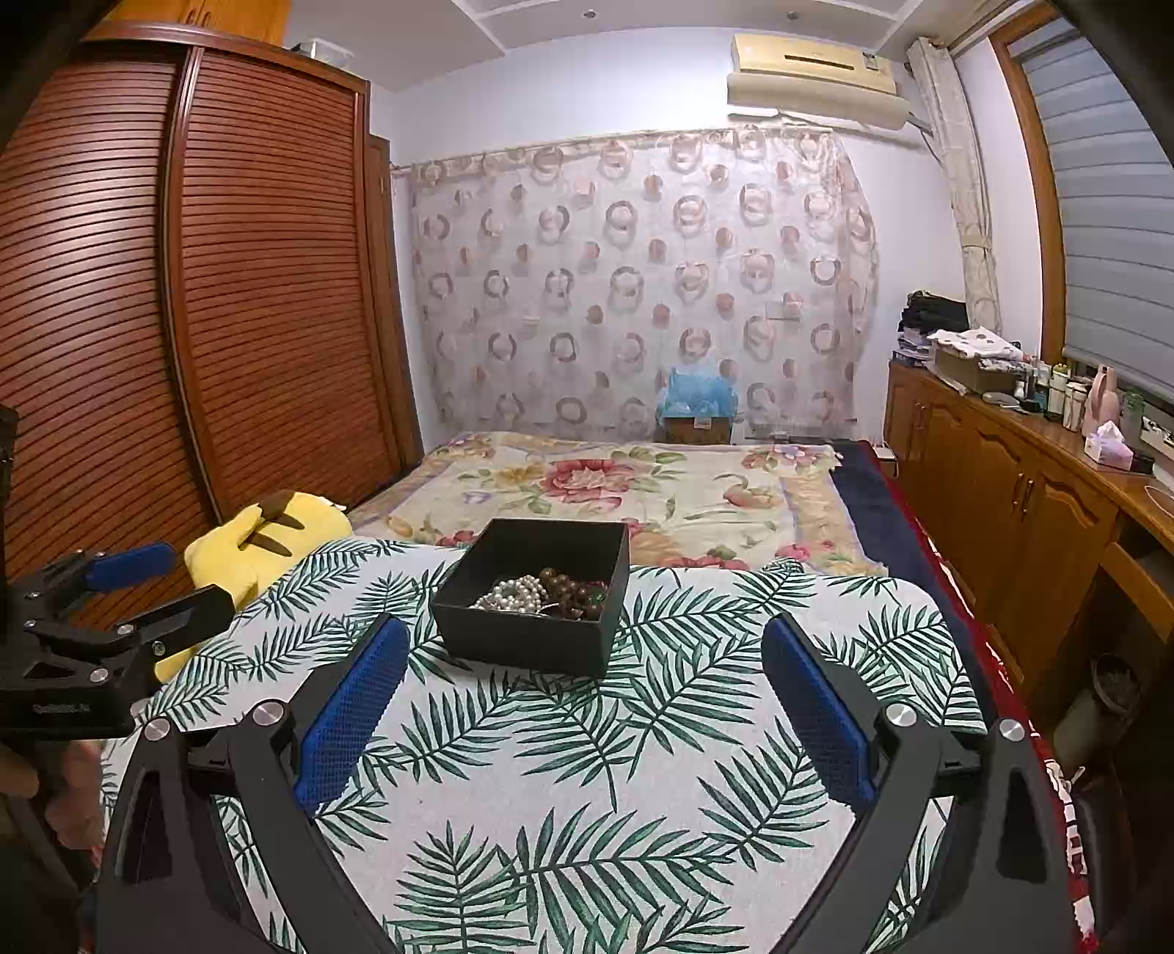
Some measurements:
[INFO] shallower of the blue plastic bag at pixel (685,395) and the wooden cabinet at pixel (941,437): The wooden cabinet
